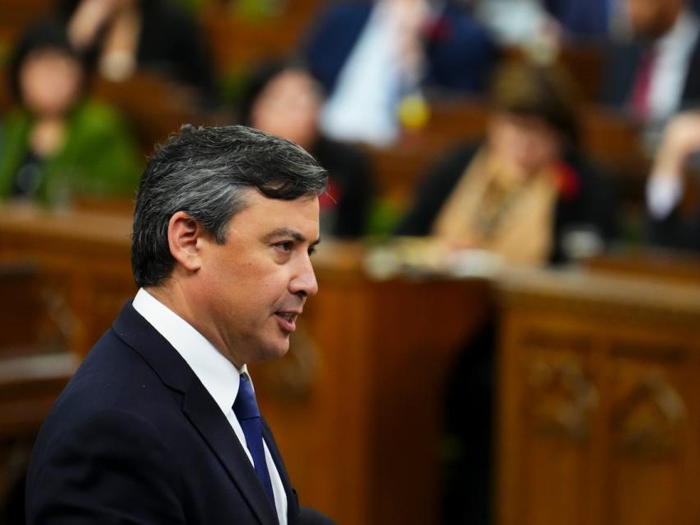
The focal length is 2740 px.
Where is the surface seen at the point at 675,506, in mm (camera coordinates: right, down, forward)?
(889, 666, 7487)

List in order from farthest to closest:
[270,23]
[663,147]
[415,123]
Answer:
1. [270,23]
2. [415,123]
3. [663,147]

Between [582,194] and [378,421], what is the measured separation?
5.81 feet

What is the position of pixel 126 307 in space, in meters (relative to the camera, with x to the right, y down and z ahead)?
(-0.27, 0.05, 3.30)

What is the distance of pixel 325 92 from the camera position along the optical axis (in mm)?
13321

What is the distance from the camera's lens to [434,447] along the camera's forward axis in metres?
8.60

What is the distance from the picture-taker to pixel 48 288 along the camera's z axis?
924 centimetres

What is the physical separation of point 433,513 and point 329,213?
164 cm

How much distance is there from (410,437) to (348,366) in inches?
14.8

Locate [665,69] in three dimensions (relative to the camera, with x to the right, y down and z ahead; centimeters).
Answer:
(142, -87, 1230)

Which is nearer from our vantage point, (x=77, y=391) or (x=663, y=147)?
(x=77, y=391)

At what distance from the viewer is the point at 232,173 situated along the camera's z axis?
317cm

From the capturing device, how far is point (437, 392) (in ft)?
28.2

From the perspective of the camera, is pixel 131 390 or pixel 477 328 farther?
pixel 477 328

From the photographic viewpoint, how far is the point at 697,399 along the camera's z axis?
7.39 meters

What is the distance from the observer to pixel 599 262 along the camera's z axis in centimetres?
844

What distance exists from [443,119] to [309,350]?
3.68 meters

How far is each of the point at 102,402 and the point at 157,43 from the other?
461 inches

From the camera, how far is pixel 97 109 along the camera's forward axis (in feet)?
39.0

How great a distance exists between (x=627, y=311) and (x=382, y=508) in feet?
3.78

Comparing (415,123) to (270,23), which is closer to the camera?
(415,123)

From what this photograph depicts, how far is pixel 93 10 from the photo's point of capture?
1473 centimetres

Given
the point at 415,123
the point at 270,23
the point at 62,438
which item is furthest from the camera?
the point at 270,23
